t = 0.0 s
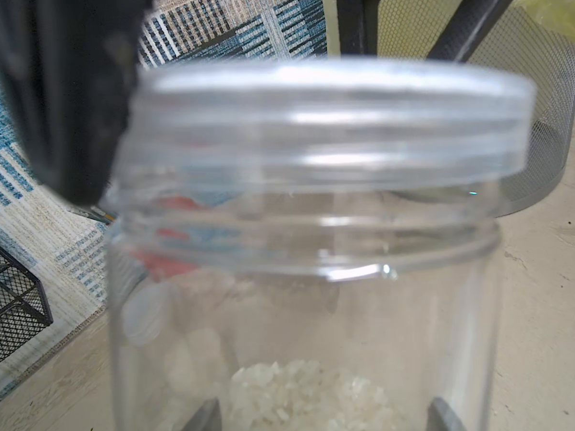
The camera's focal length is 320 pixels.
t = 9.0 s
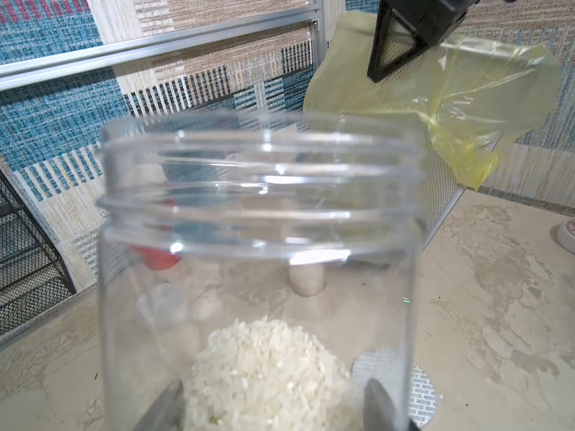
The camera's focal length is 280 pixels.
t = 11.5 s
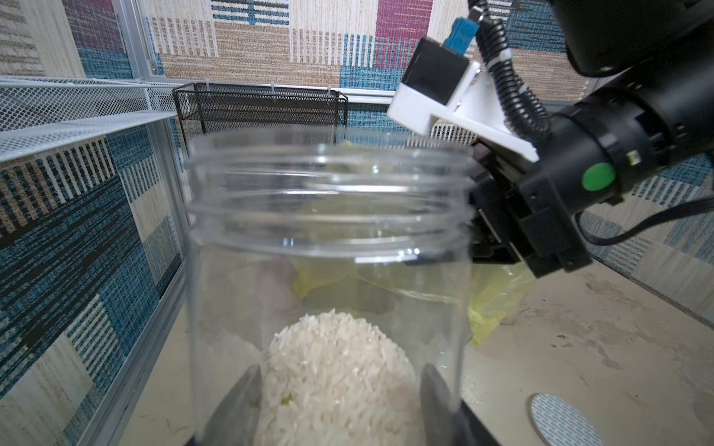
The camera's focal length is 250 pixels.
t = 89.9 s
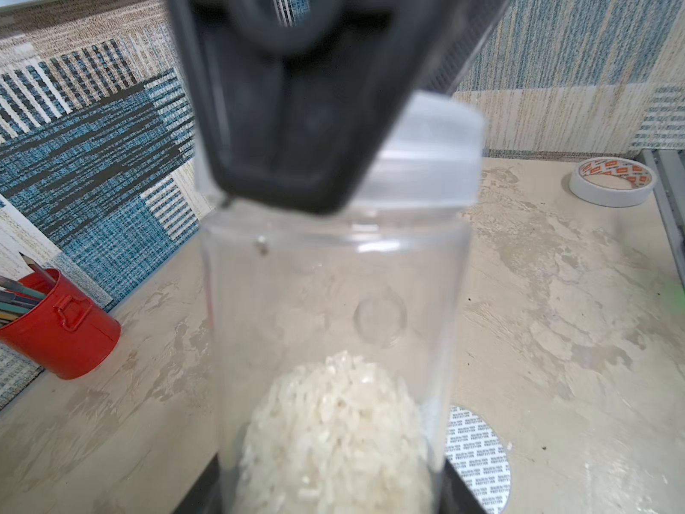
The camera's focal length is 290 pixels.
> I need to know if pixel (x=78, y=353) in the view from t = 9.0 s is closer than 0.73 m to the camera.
Yes
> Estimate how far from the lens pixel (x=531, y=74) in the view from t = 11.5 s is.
0.717 m
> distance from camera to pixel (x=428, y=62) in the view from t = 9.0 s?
0.287 m
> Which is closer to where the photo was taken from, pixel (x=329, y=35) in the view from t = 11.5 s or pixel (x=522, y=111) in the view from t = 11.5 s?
Pixel (x=522, y=111) in the view from t = 11.5 s
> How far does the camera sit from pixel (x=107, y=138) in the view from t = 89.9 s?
0.445 m
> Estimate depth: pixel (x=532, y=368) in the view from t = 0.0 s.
0.224 m
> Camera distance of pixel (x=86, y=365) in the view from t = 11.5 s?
0.360 m
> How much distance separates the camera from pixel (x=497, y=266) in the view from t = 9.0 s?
0.483 m
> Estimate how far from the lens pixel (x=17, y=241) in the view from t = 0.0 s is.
0.512 m
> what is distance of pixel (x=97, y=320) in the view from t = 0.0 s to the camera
0.503 m
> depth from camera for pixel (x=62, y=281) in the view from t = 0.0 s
0.555 m
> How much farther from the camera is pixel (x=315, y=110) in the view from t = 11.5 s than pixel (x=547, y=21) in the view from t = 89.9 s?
0.188 m
